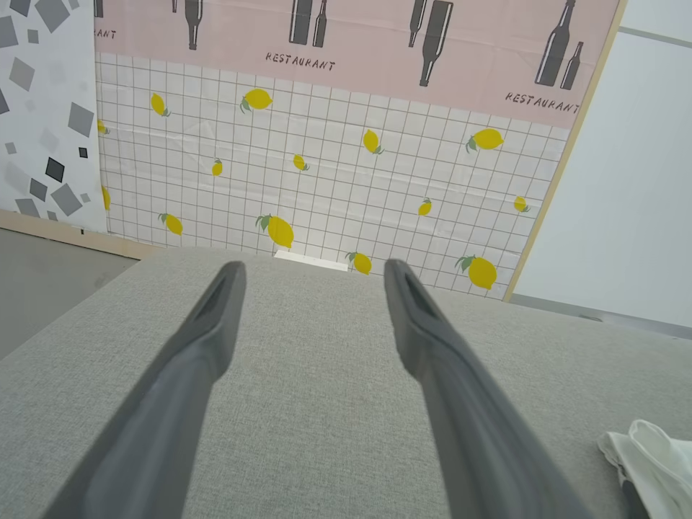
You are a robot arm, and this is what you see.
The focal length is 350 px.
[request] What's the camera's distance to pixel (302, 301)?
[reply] 44.0 cm
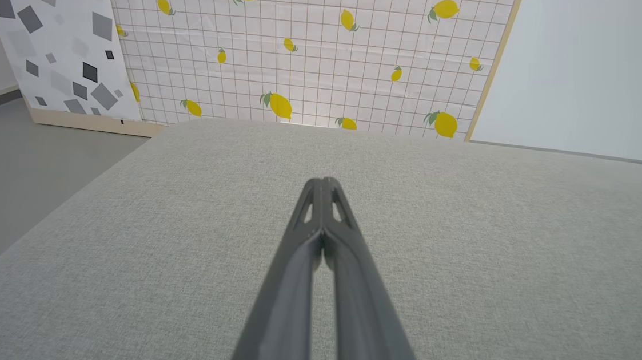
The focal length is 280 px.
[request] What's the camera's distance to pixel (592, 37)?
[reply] 95.6 cm
